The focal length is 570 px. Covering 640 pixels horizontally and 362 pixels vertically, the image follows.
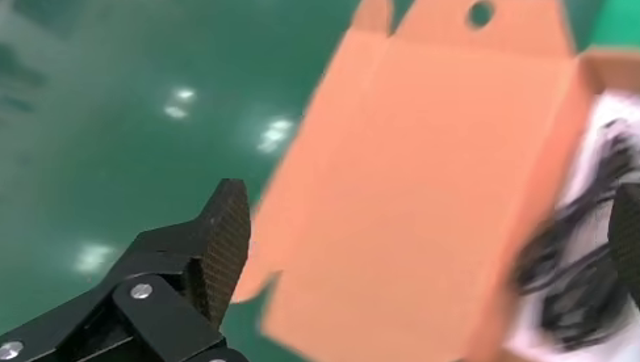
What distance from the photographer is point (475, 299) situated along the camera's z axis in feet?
1.18

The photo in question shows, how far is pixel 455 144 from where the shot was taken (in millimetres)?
409

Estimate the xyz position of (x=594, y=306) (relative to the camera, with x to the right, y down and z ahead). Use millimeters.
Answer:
(165, 76, 326)

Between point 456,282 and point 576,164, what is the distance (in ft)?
0.38

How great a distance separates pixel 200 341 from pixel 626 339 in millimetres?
306

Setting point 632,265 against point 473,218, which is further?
point 473,218

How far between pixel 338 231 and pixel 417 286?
0.09 meters

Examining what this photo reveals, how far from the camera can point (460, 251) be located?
379mm

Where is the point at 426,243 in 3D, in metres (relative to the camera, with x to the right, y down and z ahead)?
(0.076, 0.044, 0.398)

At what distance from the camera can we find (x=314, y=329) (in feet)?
1.44

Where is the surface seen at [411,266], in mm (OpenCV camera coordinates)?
(66, 61, 399)

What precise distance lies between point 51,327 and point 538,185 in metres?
0.33

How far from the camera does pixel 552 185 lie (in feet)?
1.23

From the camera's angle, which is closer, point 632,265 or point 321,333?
point 632,265

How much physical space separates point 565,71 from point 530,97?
0.03 metres

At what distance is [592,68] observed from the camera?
0.37 metres

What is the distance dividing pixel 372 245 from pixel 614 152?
183 millimetres

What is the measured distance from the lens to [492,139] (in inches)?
15.40

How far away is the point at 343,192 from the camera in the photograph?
46.4 cm

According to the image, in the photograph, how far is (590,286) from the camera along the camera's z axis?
0.33m
